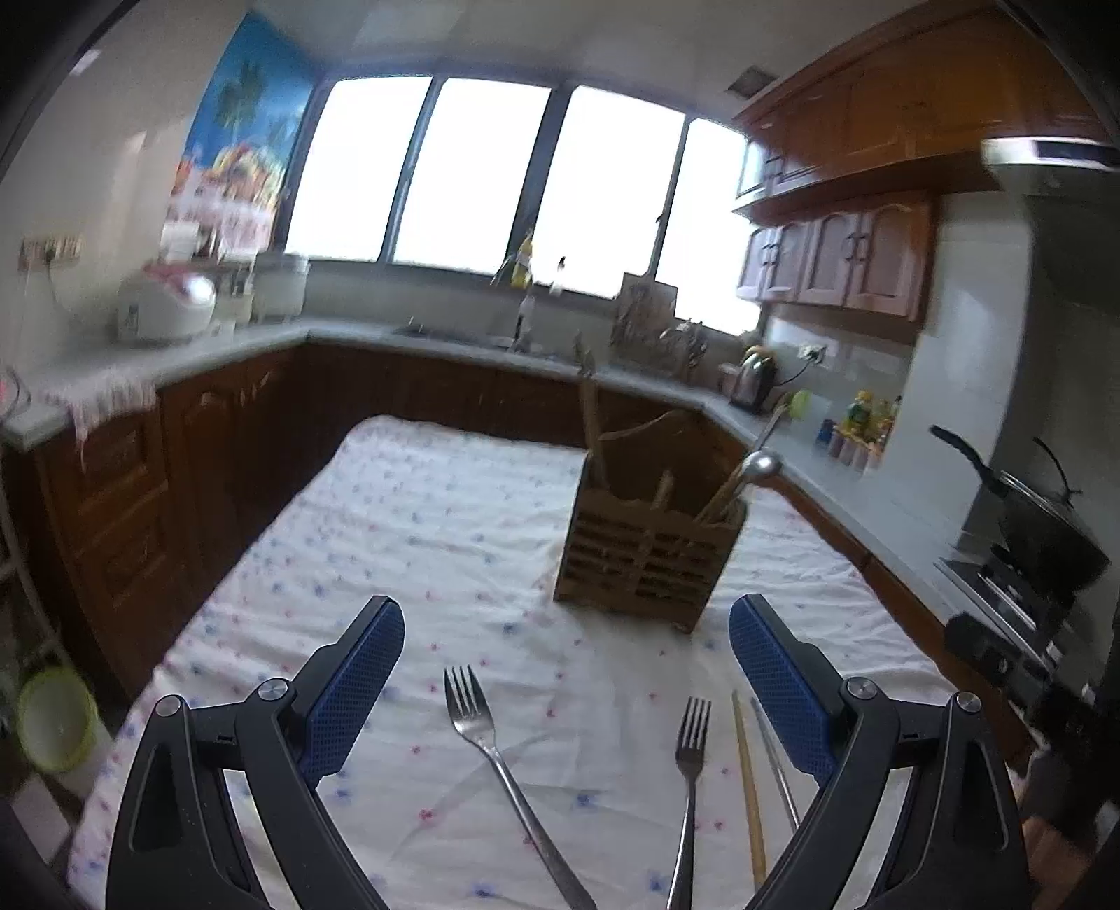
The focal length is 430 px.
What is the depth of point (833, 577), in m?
0.532
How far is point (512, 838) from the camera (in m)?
0.175
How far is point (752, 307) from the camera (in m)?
2.002
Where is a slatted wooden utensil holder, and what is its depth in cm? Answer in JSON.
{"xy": [639, 554], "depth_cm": 36.6}
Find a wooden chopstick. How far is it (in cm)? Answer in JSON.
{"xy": [740, 731], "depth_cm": 27.6}
